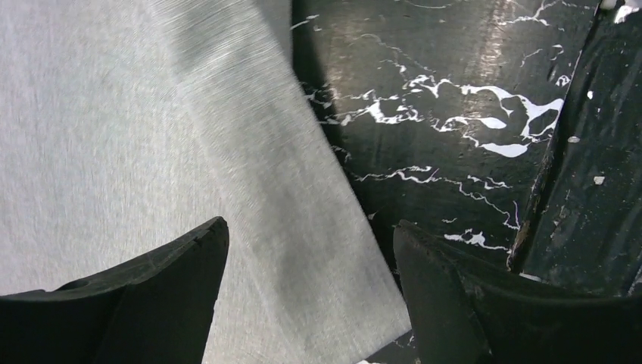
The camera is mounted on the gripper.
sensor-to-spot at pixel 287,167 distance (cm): 20.7
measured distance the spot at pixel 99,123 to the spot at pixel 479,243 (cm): 30.7
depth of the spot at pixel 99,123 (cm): 26.7
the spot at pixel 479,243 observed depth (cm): 22.4
